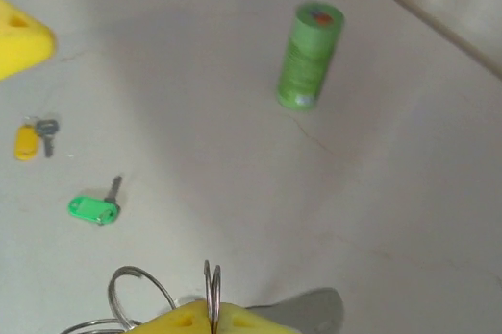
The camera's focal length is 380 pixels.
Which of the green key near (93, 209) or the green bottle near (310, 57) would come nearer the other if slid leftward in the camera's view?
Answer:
The green bottle.
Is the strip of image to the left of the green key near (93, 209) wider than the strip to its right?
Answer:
No.
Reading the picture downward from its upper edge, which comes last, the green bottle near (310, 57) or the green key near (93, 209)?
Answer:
The green key.
